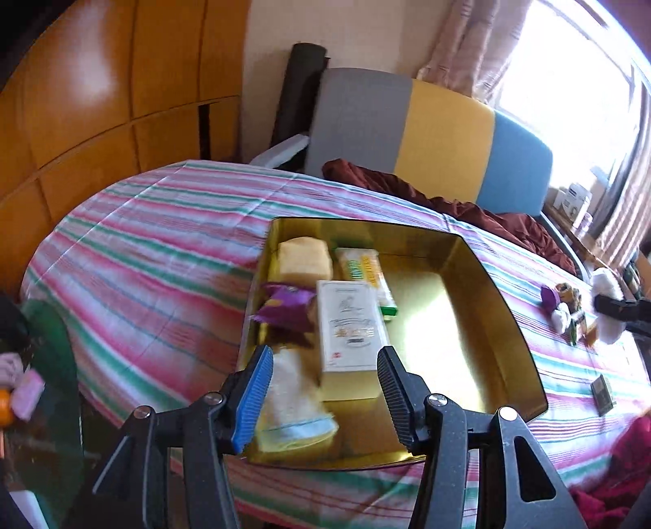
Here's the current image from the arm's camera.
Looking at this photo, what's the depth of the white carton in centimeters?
18.9
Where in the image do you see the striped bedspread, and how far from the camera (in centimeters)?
(154, 252), 31.1 centimeters
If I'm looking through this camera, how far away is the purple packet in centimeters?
23.0
